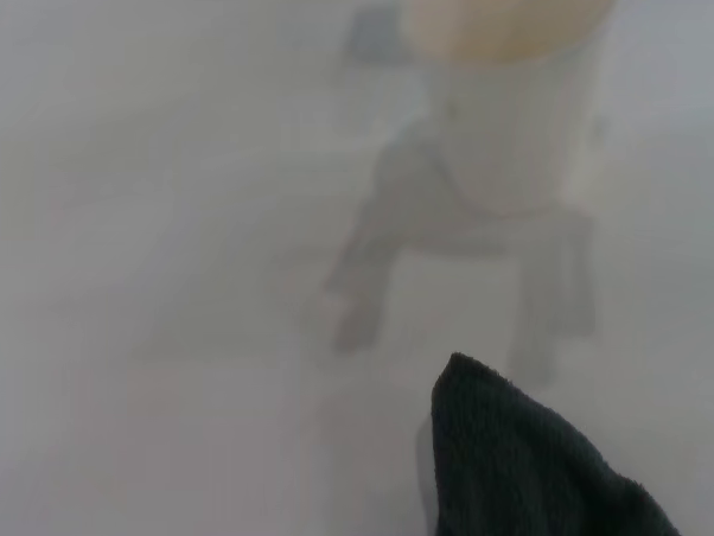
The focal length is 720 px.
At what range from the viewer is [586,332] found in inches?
10.49

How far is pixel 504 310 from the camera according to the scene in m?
0.279

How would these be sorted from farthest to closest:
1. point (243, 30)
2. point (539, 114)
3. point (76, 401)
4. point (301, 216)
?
point (243, 30), point (301, 216), point (76, 401), point (539, 114)

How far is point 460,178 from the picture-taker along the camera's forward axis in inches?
12.14

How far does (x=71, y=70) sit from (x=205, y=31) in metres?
0.087

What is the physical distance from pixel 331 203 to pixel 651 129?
0.469ft

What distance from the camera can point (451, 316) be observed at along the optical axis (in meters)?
0.283

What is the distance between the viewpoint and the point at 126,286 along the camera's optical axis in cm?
33.0

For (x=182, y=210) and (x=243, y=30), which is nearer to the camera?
(x=182, y=210)

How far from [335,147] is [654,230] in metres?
0.151

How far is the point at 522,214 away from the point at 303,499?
0.146 m

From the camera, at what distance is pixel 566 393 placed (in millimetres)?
254

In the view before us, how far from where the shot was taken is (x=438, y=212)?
0.316 metres

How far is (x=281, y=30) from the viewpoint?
0.425 meters

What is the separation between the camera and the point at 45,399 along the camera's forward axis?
30.1cm

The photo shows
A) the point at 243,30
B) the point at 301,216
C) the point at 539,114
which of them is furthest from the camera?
the point at 243,30

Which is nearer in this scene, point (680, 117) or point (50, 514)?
point (50, 514)

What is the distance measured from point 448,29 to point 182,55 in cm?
21.2

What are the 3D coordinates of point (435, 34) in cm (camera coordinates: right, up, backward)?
(2.9, 8.7, -27.4)

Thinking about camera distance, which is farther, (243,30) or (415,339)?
(243,30)

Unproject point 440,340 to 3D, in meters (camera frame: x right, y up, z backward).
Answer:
(0.032, -0.028, -0.277)

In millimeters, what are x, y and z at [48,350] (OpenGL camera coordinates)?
(-135, -36, -317)

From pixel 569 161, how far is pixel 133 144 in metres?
0.229
